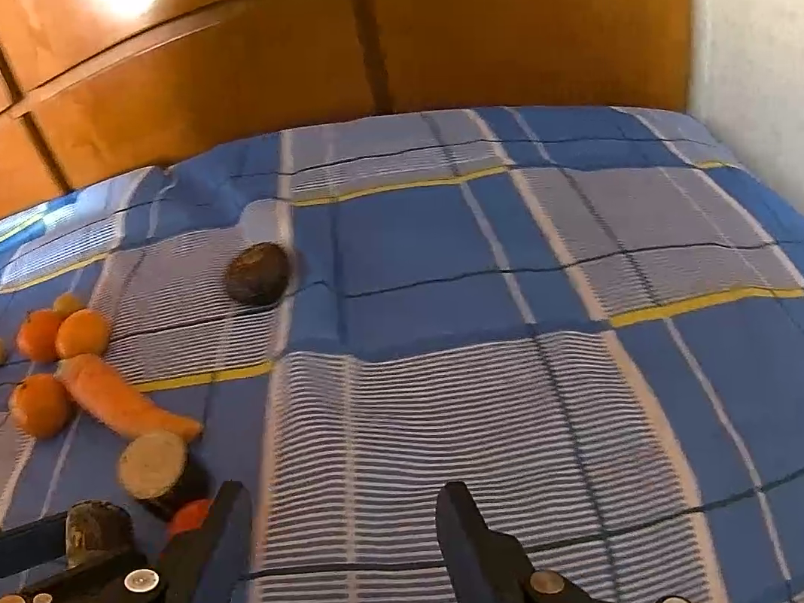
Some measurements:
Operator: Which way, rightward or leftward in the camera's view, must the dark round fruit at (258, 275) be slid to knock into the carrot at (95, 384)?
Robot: Leftward
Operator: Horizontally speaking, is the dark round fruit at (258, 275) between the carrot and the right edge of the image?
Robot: Yes
